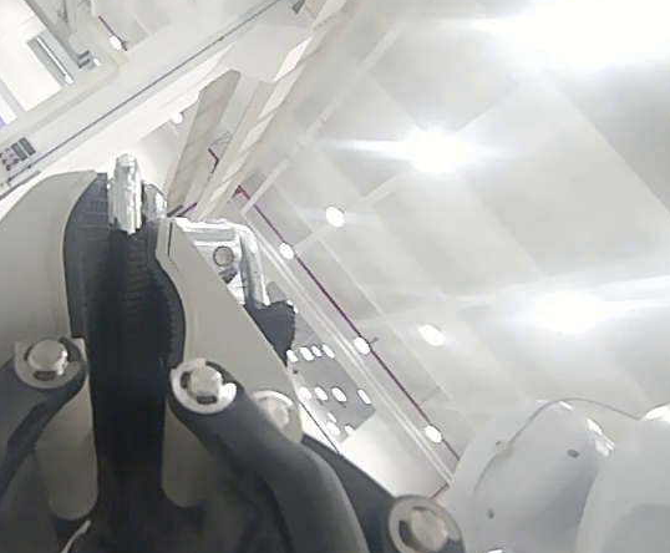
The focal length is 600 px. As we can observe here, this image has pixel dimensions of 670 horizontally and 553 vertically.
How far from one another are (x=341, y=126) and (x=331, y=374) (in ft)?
10.169

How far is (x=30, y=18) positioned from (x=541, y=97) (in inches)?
202.89

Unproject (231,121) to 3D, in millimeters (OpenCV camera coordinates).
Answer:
(-1067, -1679, 6399)

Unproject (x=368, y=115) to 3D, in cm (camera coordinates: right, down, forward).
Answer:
(31.6, -153.2, 594.6)

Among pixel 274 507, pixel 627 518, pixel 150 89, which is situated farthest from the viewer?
pixel 150 89

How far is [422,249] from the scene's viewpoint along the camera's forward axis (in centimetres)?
670.2

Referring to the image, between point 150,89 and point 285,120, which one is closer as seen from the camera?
point 150,89

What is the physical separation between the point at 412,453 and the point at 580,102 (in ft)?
15.961

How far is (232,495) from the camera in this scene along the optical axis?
9.6cm

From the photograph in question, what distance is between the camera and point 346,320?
7850 mm

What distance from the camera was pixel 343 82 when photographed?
5.888 metres

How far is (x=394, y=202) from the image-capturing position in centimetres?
646.2

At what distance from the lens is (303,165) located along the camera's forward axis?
6960 mm

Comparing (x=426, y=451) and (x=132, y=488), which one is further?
(x=426, y=451)

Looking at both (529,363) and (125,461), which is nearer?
(125,461)

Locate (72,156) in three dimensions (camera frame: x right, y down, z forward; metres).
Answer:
(-2.129, -1.005, 4.617)

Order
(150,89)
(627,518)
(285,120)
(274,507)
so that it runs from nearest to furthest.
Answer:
(274,507) → (627,518) → (150,89) → (285,120)

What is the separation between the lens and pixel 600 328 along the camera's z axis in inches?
226.25

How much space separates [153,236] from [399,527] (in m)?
0.075

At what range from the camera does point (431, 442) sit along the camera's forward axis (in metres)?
7.958

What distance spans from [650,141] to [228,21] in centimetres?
290.9

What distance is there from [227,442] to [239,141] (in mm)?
6851

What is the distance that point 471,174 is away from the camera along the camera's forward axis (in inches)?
216.88
